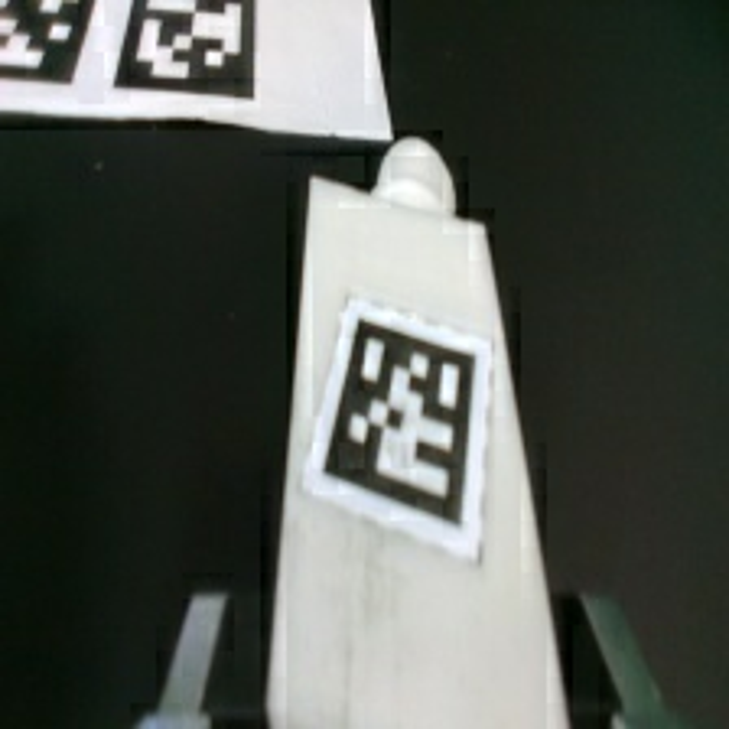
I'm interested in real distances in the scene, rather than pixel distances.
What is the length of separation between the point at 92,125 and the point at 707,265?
0.703 ft

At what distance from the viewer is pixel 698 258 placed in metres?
0.19

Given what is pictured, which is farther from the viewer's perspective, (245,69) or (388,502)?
(245,69)

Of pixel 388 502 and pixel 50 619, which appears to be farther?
pixel 50 619

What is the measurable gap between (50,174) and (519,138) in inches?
6.45

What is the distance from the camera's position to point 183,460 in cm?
12.1

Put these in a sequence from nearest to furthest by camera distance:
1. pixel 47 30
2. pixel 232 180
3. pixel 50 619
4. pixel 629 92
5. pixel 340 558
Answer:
pixel 340 558 → pixel 50 619 → pixel 232 180 → pixel 47 30 → pixel 629 92

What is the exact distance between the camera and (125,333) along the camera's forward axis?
0.13 metres

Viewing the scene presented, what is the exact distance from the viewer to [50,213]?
14.9 cm

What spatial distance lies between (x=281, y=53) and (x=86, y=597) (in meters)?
0.14

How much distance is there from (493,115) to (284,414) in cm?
12.4

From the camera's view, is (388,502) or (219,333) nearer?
(388,502)

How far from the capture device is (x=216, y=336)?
0.14 m

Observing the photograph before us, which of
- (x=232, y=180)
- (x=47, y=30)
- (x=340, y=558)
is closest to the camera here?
(x=340, y=558)

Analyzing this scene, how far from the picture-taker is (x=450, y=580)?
0.212 feet

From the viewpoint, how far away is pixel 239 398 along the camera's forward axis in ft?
0.43

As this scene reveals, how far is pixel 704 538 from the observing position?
5.28 inches

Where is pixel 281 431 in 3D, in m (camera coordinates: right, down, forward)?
(-0.022, 0.010, 0.128)

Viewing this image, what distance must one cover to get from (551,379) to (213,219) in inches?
4.13

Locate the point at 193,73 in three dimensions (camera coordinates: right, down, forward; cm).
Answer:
(-6.5, -5.9, 19.0)

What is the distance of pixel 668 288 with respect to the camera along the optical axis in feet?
0.58

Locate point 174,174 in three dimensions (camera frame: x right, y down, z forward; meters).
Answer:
(-0.062, -0.033, 0.164)
